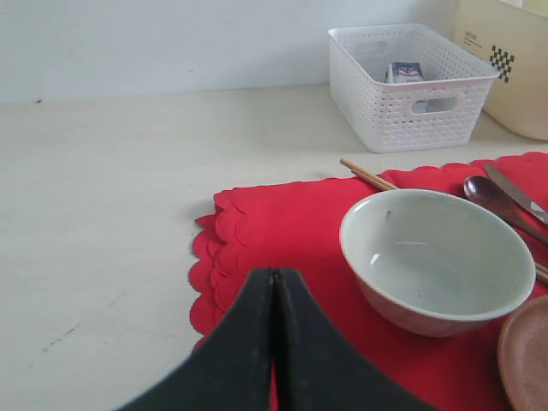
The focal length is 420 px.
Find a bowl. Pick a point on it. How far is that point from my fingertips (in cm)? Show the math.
Where the fingertips would meet: at (278, 298), depth ≈ 12.0 cm
Bowl: at (437, 258), depth ≈ 35.1 cm
Forward = object depth - fingertip depth = 35.1 - 12.0 = 23.1 cm
Right of the fingertips ≈ 13.5 cm
Down from the fingertips ≈ 2.7 cm
Total distance = sqrt(forward^2 + right^2 + down^2) = sqrt(23.1^2 + 13.5^2 + 2.7^2) = 26.9 cm
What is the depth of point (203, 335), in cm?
30.5
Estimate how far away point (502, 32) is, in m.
0.518
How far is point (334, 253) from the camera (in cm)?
36.1
